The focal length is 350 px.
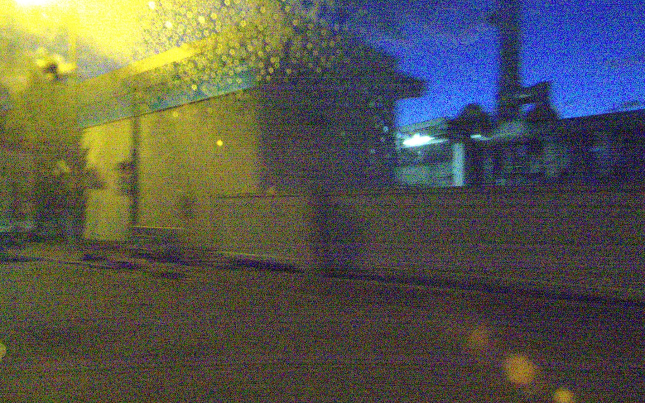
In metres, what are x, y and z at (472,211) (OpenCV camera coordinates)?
(3.05, 0.21, 7.18)

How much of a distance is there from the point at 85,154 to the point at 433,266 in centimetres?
1909

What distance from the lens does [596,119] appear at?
19423 mm

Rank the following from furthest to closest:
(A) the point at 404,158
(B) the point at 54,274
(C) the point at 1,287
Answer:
(A) the point at 404,158 > (B) the point at 54,274 > (C) the point at 1,287

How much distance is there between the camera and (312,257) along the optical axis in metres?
8.82

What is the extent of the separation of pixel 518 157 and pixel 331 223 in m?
22.1

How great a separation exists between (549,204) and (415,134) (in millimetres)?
19944

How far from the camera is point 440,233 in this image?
7.49 m

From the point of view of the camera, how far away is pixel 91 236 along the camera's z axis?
18.1m

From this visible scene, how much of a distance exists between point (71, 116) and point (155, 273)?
365 inches

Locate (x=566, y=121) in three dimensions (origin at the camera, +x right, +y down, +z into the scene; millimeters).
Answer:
(13793, -4316, 20165)

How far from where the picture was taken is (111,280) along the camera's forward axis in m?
7.71

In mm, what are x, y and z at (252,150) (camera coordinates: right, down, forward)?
(-2310, -1615, 11561)

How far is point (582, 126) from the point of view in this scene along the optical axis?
19789mm

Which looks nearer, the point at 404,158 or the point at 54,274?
the point at 54,274

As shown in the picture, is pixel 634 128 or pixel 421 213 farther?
pixel 634 128

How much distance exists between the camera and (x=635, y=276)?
5.89 meters

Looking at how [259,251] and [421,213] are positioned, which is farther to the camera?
[259,251]

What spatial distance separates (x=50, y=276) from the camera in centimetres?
826

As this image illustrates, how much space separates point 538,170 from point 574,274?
67.1 feet

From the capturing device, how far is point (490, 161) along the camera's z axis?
2479cm

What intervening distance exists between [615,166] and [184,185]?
2266cm

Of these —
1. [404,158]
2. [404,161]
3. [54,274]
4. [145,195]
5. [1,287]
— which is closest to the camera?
[1,287]
